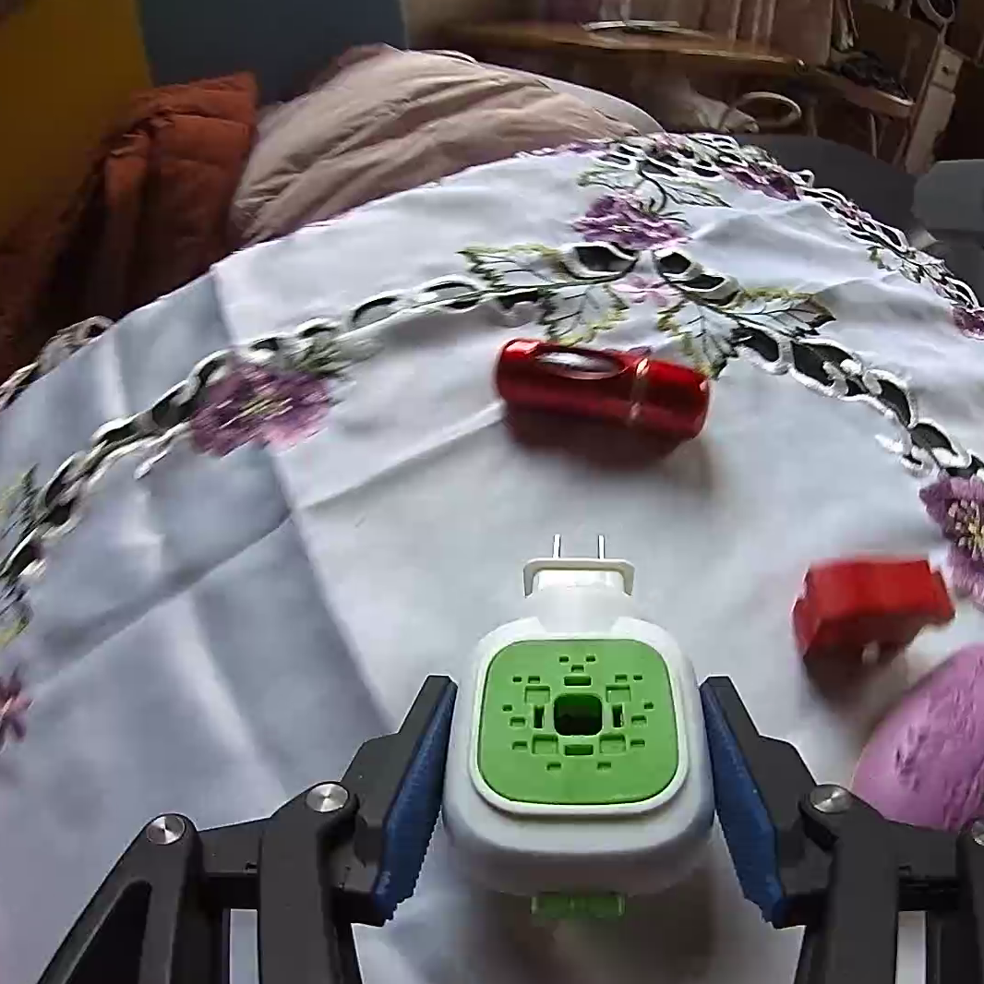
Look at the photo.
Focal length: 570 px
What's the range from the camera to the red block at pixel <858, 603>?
I'd estimate 13cm.

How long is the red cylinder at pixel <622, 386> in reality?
Roughly 7cm.

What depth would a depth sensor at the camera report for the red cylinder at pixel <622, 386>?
Approximately 18cm.

